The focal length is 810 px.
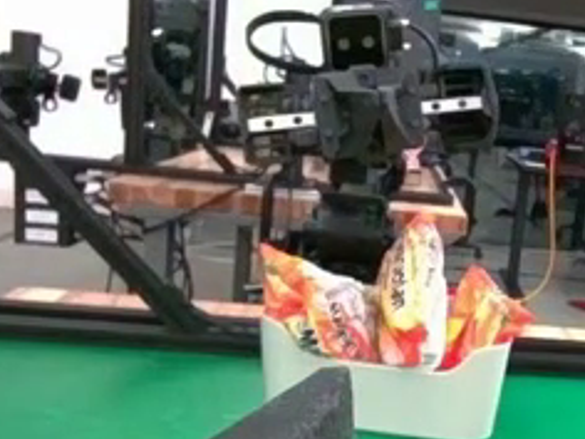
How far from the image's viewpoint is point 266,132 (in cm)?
59.2

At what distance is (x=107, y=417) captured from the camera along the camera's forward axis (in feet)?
2.040

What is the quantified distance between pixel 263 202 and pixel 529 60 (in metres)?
3.204

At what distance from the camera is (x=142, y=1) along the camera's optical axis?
1.934m

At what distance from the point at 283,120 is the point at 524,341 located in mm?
381

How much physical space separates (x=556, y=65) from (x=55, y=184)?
4.219m

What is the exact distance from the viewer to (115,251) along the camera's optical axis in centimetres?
75.3

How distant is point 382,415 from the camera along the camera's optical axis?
60.5 centimetres

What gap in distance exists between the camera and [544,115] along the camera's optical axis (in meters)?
4.397

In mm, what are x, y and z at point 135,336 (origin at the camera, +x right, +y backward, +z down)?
(-136, -783, 106)

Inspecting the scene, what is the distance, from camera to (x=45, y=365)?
72.5 cm

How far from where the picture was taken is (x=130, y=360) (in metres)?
0.739

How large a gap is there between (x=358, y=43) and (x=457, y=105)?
84mm

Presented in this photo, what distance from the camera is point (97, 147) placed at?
2192mm

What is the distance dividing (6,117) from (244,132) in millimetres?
259

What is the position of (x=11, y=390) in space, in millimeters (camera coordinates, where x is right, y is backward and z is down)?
(-205, -667, 130)

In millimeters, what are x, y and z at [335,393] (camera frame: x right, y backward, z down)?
(5, -98, 21)

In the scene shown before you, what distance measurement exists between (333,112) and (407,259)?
11.8 centimetres
